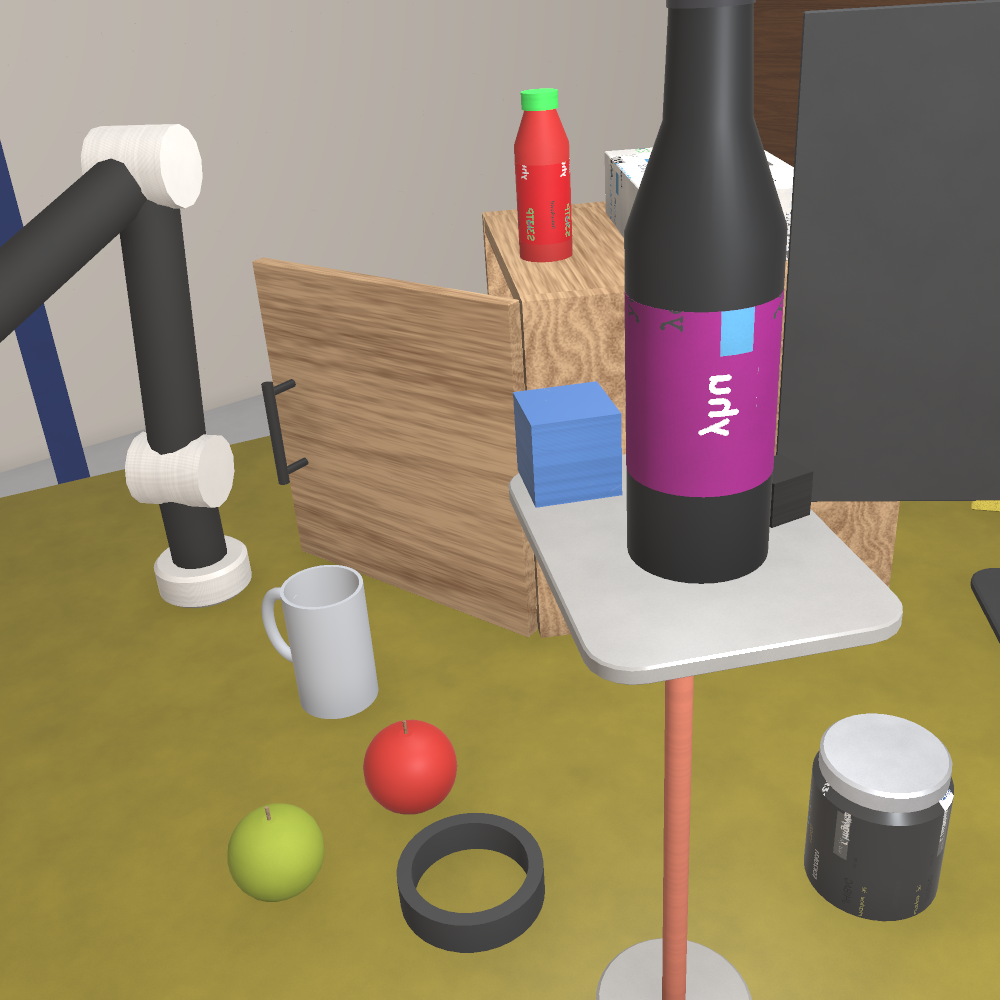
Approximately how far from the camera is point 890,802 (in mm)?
620

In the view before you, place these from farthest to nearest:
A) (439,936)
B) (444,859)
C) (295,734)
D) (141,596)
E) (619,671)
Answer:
(141,596) → (295,734) → (444,859) → (439,936) → (619,671)

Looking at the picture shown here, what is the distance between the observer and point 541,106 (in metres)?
0.860

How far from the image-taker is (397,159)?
3862mm

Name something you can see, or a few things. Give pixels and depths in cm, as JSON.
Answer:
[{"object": "bottle", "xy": [703, 312], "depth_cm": 38.7}]

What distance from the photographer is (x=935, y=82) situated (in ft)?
2.397

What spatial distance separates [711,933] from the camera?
66.7 cm

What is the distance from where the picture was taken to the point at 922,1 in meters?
3.653

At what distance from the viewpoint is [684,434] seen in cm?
41.1

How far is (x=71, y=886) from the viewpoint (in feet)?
2.409

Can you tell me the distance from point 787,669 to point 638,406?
1.770ft

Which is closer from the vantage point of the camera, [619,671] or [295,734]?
[619,671]

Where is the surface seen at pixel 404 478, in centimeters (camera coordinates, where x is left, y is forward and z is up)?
(8.6, 97.0, 1.9)

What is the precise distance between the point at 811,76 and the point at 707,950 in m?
0.574

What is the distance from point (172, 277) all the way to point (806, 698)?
642mm

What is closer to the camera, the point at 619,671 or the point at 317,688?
the point at 619,671

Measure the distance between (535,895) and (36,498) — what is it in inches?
34.01

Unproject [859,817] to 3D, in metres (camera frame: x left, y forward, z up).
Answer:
(-0.210, 0.631, -0.186)
